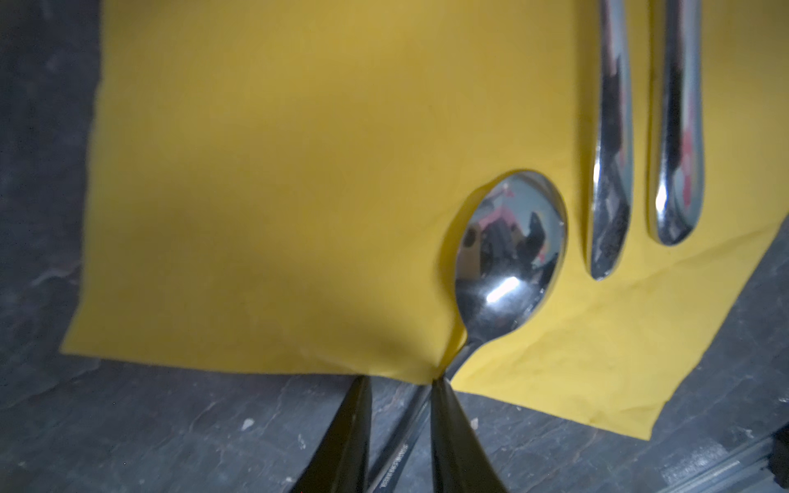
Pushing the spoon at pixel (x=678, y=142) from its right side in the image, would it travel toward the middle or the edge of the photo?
the middle
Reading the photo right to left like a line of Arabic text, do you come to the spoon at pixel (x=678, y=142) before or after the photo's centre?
before
